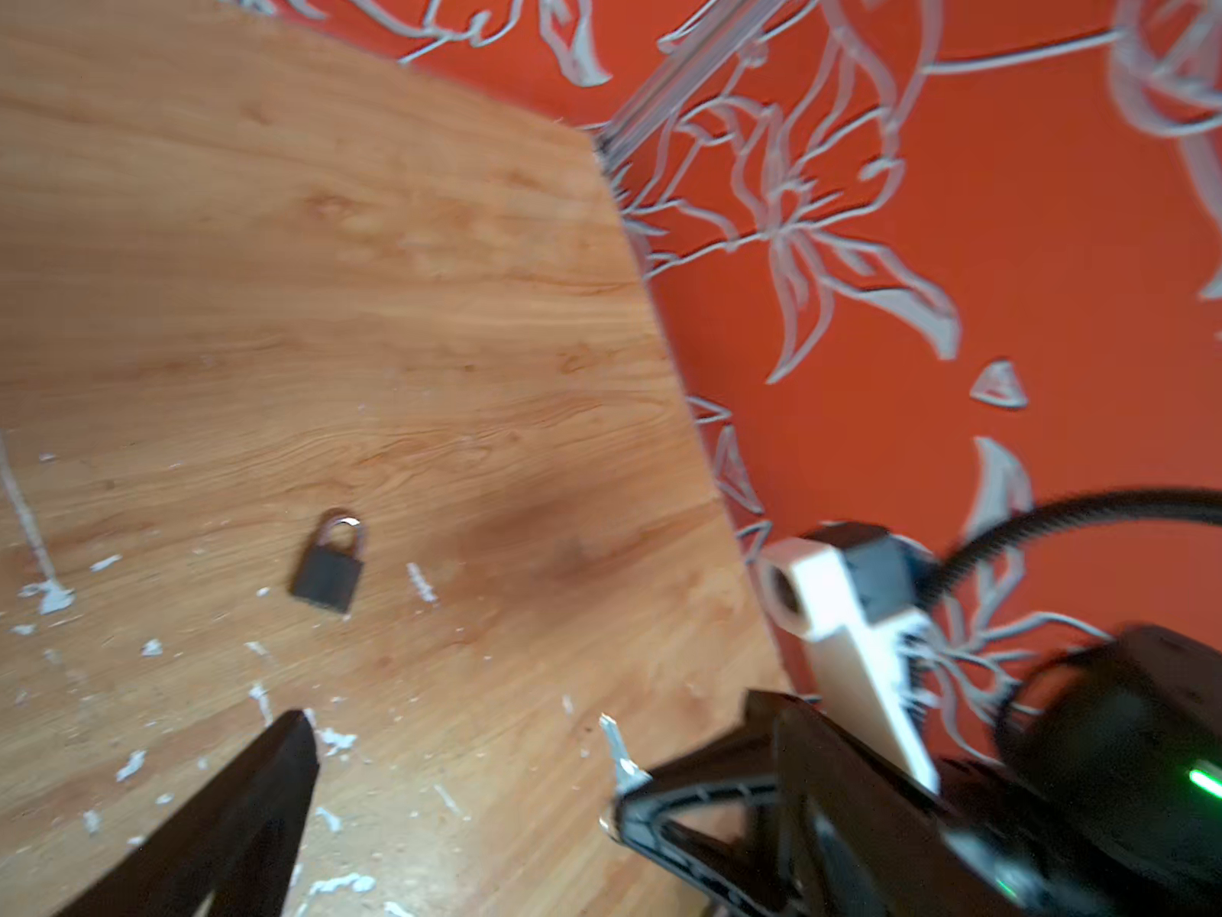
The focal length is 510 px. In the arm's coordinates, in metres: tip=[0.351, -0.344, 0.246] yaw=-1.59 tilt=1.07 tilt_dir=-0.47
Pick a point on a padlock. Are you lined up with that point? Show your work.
Padlock: at (328, 575)
Spot straight below the gripper: (249, 719)
Offset right in the image ≈ 0.023 m
Offset up in the image ≈ 0.066 m
Image right, in the arm's axes = (cos(yaw), sin(yaw)) = (cos(-1.59), sin(-1.59)) = (-0.019, -1.000)
Image up, in the arm's axes = (-sin(yaw), cos(yaw)) = (1.000, -0.019)
Move = offset right * image right + offset up * image up = 0.023 * (-0.019, -1.000) + 0.066 * (1.000, -0.019) = (0.066, -0.024) m
Target = tip + move = (0.351, -0.344) + (0.066, -0.024) = (0.417, -0.368) m
Length of the move = sqrt(0.066^2 + (-0.024)^2) = 0.070 m
Lined up (within 0.02 m)? 0.070 >= 0.02, so no
